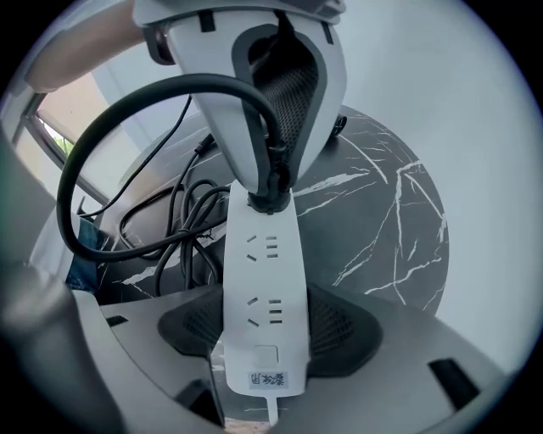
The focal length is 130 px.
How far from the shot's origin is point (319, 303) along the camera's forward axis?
0.063m

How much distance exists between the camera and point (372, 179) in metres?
0.147

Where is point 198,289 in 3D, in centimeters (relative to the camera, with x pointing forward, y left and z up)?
(7.2, 4.8, -4.7)

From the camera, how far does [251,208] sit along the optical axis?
10.2 centimetres

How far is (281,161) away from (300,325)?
100 millimetres

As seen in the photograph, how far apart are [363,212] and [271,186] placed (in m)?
0.115

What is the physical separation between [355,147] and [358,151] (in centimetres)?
1.0

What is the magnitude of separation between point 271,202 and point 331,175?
104mm

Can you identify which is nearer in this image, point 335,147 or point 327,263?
point 327,263

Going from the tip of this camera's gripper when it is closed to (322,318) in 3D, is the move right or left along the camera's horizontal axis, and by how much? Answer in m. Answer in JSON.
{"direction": "right", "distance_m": 0.035}

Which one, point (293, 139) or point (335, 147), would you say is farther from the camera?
point (335, 147)

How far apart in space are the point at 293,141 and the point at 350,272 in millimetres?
114

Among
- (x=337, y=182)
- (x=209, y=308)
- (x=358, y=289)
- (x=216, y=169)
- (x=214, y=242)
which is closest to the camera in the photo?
(x=209, y=308)

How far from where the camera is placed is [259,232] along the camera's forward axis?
0.312 feet

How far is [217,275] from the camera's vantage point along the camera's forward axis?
10.6 cm

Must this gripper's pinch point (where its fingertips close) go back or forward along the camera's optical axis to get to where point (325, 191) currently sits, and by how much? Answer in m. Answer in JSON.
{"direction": "forward", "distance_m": 0.035}

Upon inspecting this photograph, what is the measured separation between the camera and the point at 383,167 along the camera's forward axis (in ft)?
0.519

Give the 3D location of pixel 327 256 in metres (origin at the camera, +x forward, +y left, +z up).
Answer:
(0.108, -0.052, -0.034)

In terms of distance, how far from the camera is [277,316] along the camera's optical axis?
2.72 inches

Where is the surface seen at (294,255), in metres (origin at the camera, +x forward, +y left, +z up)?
(0.087, -0.017, -0.026)

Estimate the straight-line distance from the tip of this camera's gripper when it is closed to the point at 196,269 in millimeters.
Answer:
66

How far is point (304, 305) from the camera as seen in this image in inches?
2.81

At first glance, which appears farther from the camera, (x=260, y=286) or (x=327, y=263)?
(x=327, y=263)

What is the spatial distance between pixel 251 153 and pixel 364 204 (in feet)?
0.460

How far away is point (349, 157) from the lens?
17.0cm

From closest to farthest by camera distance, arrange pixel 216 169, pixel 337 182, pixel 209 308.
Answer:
pixel 209 308
pixel 337 182
pixel 216 169

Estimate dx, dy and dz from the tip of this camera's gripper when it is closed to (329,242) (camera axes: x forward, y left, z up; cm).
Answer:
(0.7, -6.2, 3.0)
